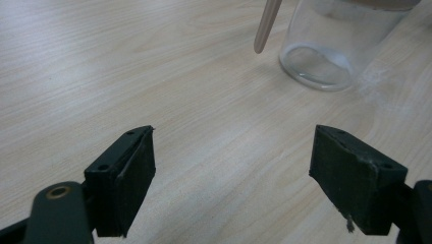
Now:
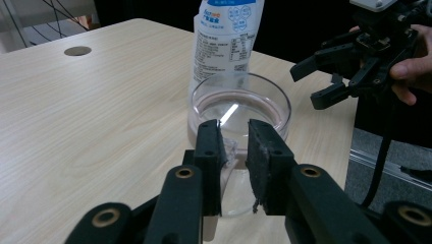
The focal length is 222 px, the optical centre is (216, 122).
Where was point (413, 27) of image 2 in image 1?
out of view
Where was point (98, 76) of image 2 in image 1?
out of view
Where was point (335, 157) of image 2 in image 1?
out of view
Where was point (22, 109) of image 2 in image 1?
out of view
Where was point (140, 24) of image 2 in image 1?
out of view
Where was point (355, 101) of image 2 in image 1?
out of view
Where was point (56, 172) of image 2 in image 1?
[183, 22]
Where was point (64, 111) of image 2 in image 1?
out of view
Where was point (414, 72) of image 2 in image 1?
out of view
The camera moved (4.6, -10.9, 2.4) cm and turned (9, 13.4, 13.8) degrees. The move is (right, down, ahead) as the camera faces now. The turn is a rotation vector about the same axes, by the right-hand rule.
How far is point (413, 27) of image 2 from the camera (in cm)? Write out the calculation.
In image 1: out of view, so can't triangulate
Depth ~ 24.7 cm
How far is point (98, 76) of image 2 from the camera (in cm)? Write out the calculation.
In image 1: out of view, so can't triangulate
Depth ~ 37.0 cm
